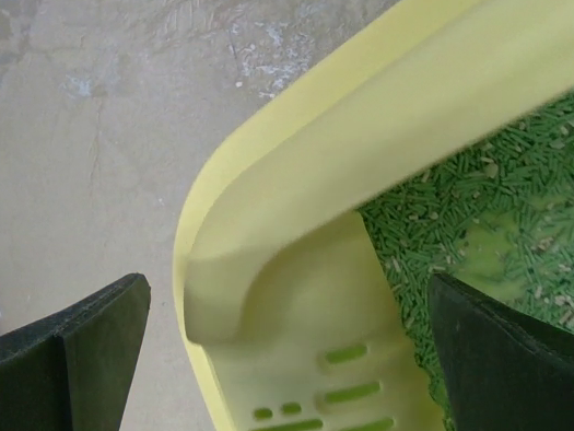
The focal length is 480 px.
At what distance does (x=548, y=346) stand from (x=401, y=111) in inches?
2.05

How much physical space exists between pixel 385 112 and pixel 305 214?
0.029 meters

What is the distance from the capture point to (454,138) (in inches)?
3.48

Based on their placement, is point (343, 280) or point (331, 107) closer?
point (331, 107)

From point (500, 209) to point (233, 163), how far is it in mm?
112

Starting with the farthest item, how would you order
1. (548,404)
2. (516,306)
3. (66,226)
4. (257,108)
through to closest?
(66,226), (257,108), (516,306), (548,404)

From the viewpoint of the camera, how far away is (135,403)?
0.298 metres

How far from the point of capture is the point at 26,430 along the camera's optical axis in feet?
0.264

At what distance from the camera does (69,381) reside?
9.6 centimetres

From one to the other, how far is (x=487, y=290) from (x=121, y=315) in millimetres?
143

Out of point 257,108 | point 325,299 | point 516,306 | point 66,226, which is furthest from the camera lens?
point 66,226

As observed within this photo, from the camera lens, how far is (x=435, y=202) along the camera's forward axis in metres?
0.195

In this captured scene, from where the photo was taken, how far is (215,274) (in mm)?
126

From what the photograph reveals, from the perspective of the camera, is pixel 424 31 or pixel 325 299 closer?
pixel 424 31

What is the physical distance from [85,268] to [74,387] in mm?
210

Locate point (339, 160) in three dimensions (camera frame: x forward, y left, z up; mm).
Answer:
(102, -11, 12)

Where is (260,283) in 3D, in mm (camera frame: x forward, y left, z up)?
(125, 7, -18)

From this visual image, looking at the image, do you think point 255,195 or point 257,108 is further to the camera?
point 257,108

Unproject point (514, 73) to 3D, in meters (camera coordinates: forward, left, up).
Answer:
(0.080, -0.038, 0.024)

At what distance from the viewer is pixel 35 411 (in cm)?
8.3

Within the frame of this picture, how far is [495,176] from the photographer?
0.184 metres

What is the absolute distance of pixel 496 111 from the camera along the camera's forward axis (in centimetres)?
8.3

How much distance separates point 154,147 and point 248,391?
0.509ft
